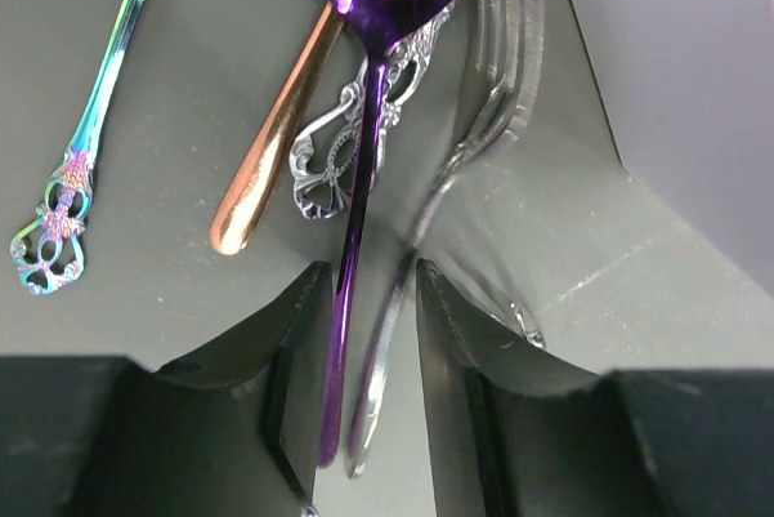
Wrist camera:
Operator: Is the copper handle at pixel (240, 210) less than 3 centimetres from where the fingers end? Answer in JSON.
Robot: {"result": false}
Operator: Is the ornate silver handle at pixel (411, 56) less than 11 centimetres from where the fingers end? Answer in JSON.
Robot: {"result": true}
